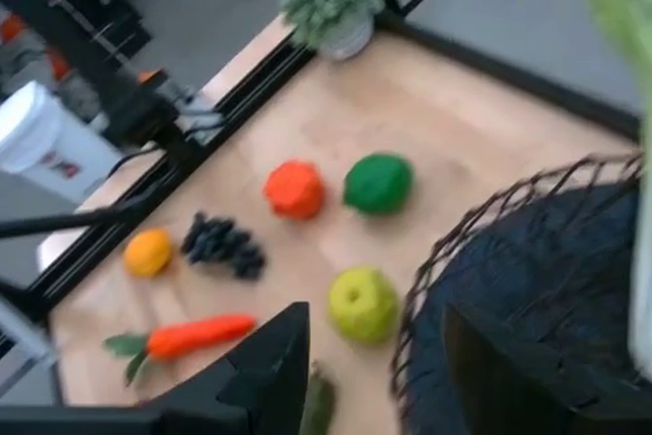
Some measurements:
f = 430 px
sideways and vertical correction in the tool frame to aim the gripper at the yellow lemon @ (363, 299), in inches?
0.7 in right, 5.3 in down
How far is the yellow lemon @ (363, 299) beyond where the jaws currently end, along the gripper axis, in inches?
10.4 in
